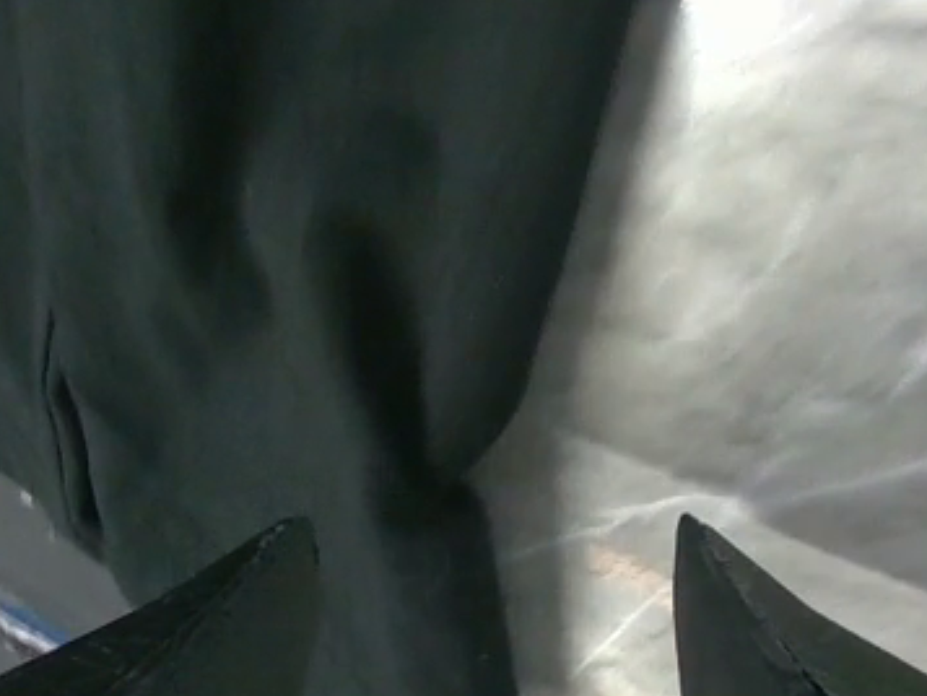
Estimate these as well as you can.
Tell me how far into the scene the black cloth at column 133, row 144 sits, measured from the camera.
Around 15.7 cm.
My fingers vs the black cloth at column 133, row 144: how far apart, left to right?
Left 5.6 cm.
